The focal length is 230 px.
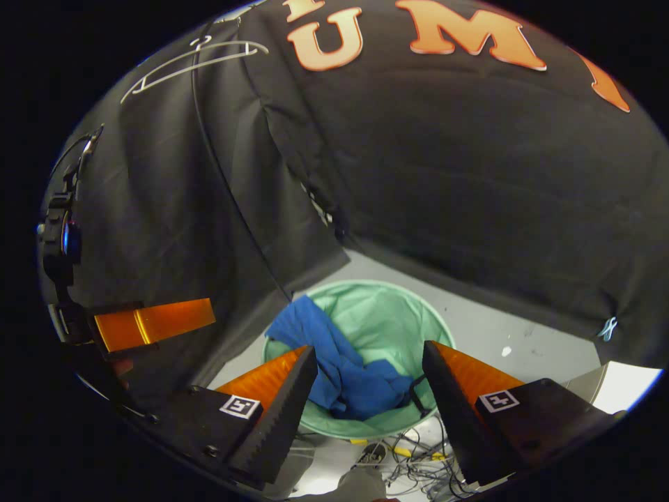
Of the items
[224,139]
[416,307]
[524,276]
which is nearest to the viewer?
[416,307]

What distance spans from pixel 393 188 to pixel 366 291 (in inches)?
17.54

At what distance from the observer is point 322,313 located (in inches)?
17.22

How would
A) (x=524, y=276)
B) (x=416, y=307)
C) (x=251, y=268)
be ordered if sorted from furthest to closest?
(x=251, y=268) → (x=524, y=276) → (x=416, y=307)

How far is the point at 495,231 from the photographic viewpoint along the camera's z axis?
55.9 cm

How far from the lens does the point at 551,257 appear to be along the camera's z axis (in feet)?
1.471

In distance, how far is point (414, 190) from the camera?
0.668 m

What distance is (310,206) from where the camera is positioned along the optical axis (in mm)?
923

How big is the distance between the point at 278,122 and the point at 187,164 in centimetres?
44.7

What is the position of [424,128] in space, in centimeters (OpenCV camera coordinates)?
(23.8, -39.6, 50.6)

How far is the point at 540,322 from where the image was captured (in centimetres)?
56.7

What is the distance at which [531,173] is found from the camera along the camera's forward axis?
37.7 centimetres

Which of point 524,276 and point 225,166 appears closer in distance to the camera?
point 524,276

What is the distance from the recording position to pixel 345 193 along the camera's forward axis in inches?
34.55

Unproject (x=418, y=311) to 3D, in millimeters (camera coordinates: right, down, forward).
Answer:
(174, 144, 431)

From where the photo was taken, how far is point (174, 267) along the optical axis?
0.736m

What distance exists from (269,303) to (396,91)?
111.6 cm

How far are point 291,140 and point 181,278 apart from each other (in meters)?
0.807

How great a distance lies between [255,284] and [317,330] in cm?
68.3

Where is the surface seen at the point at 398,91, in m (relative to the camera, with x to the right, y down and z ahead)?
(0.158, -0.510, 0.454)

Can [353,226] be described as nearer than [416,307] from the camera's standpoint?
No

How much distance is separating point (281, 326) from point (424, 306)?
29.3 centimetres
